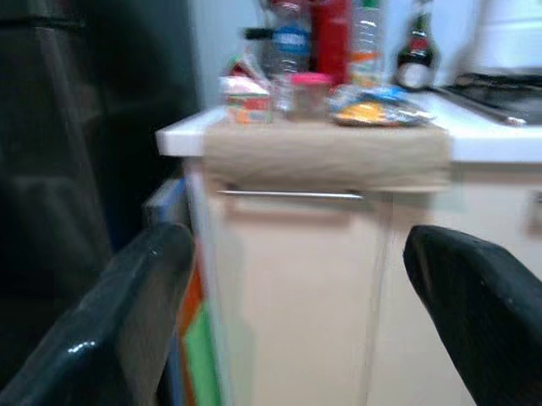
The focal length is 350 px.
Query: Need the farther of the surface at <367, 230> and the surface at <506, 142> from the camera.
Result: The surface at <367, 230>
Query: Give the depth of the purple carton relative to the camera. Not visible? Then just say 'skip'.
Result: skip
